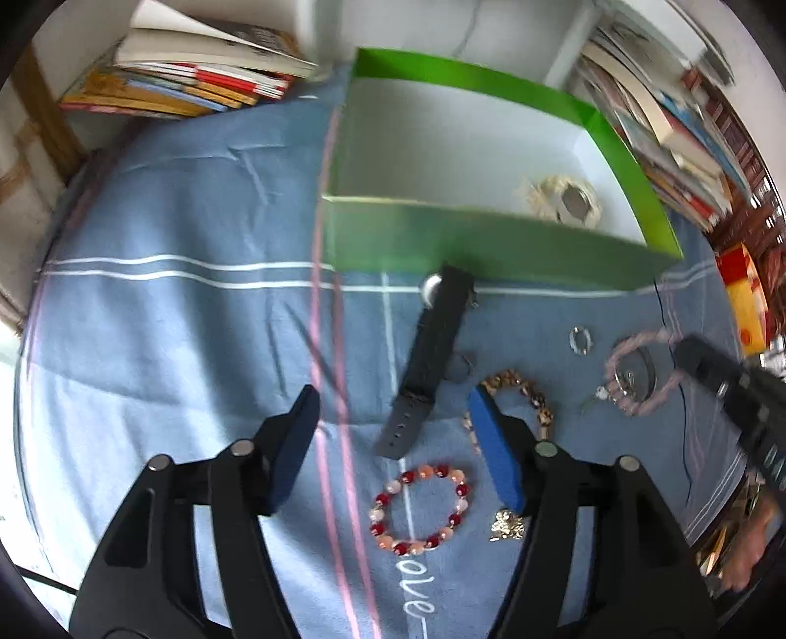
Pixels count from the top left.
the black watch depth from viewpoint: 6 inches
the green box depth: 6 inches
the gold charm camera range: 5 inches
